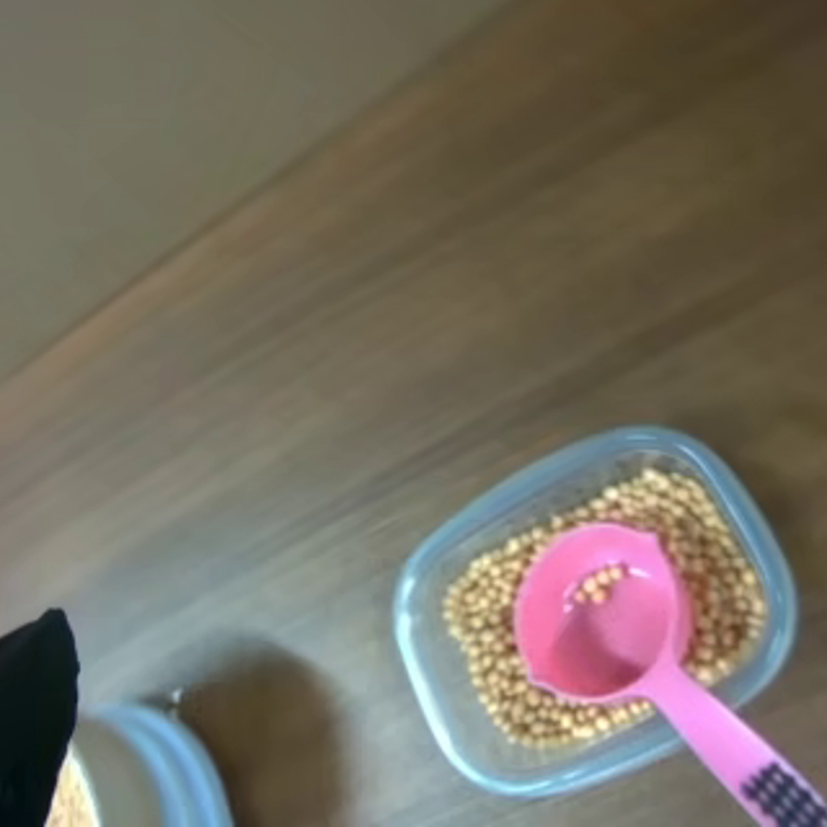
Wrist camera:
The remaining forward travel before the fingers are even with the container at column 562, row 479 is 23.5 centimeters.
To be in line with the container at column 562, row 479, the fingertips should slide 3.3 centimeters right.
The sideways correction needed to align the end effector with the scoop is 5.1 centimeters right.
The scoop lies ahead of the gripper tips, along the gripper axis, by 20.9 centimeters.
